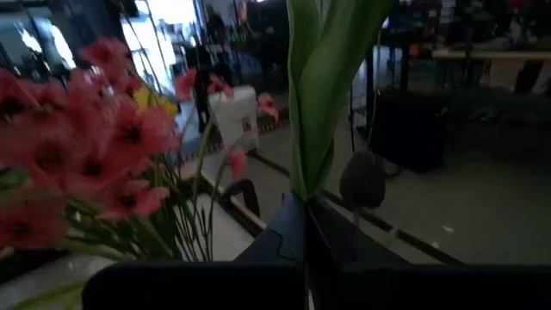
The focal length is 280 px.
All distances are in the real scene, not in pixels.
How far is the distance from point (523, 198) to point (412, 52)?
5.406ft

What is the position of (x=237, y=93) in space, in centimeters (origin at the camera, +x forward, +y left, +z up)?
(269.8, 38.1, 61.4)

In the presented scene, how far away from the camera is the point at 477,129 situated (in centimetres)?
257.5

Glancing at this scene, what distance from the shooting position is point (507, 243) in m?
1.552

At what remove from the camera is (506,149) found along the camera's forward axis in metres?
2.391

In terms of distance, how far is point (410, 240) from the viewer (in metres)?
1.664

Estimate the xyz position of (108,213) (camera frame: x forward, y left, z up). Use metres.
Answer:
(0.126, 0.077, -0.026)

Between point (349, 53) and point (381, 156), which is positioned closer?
point (349, 53)

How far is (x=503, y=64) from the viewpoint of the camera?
219.1cm

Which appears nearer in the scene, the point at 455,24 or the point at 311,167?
the point at 311,167

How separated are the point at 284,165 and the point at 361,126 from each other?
3.265ft

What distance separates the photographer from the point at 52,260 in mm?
563

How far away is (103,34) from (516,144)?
123.06 inches

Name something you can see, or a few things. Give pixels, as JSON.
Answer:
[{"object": "dark tulip", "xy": [362, 182]}]

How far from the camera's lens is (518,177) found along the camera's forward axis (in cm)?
204.1

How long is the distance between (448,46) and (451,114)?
0.608 m

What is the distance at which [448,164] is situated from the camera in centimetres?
230.2

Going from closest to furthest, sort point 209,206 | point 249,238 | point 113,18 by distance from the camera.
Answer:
point 249,238 → point 209,206 → point 113,18
